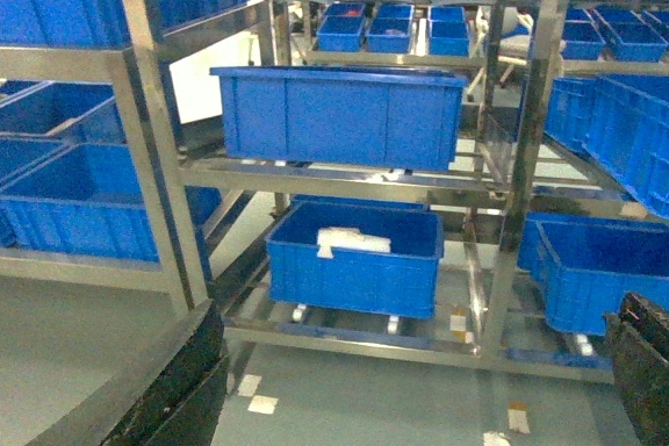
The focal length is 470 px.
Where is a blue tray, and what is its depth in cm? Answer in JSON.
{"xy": [393, 282], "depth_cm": 111.9}
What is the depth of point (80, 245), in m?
1.143
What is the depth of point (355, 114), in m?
0.867
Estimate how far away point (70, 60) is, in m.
0.842
